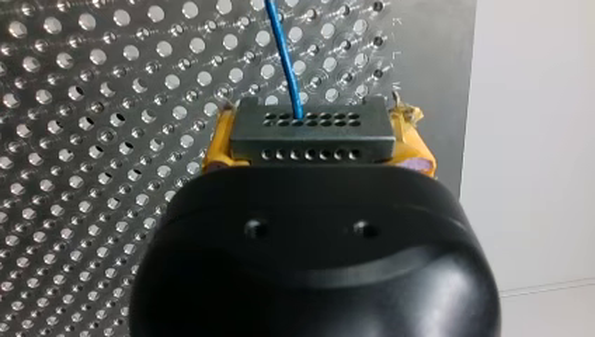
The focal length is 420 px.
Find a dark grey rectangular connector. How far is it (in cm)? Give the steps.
Pixel: (344, 134)
Endpoints: (232, 131), (392, 129)
Span in the image = sqrt((392 - 232)^2 + (131 - 129)^2) = 160 px
Physical span ≈ 4.7 cm
Depth = focal length * physical span / span in the image = 420 * 4.7 / 160 = 12.3 cm
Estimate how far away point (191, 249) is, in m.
0.07
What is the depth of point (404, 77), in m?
0.28
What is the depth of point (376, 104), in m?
0.13
